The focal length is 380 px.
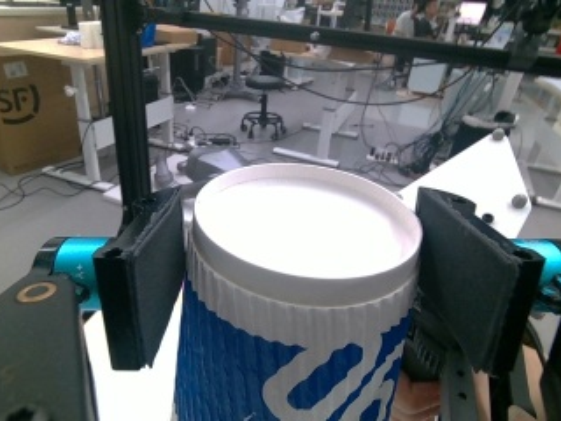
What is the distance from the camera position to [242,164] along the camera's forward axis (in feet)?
6.902

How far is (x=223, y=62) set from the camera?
4513 mm

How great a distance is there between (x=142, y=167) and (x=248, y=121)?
1.979 meters

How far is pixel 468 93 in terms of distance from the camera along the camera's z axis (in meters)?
2.730

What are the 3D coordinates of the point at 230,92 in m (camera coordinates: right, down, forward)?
(-0.537, -1.264, 4.043)

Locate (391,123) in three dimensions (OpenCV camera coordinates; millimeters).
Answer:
(957, -750, 3324)

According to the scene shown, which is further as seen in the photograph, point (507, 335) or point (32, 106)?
point (32, 106)

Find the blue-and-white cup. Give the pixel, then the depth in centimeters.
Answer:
(300, 290), 7.7 centimeters

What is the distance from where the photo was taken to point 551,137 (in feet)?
9.348

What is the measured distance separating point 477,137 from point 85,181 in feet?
8.169

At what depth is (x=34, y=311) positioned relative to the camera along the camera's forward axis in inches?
2.36

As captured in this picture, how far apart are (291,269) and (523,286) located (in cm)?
4.2

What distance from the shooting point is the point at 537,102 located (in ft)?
10.443

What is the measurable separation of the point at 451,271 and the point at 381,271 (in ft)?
0.061

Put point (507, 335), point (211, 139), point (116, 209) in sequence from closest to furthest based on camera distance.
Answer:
1. point (507, 335)
2. point (116, 209)
3. point (211, 139)

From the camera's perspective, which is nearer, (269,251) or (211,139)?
(269,251)

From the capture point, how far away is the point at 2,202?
6.276 ft

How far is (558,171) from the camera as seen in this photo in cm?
292.0
